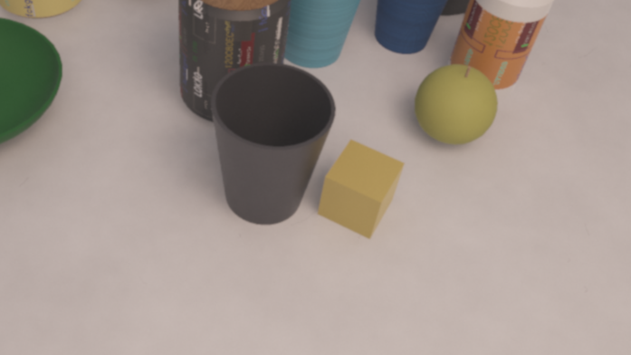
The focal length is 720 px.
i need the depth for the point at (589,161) 0.642 m
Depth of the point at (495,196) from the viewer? 0.601 m
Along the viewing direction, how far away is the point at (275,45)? 0.565 m
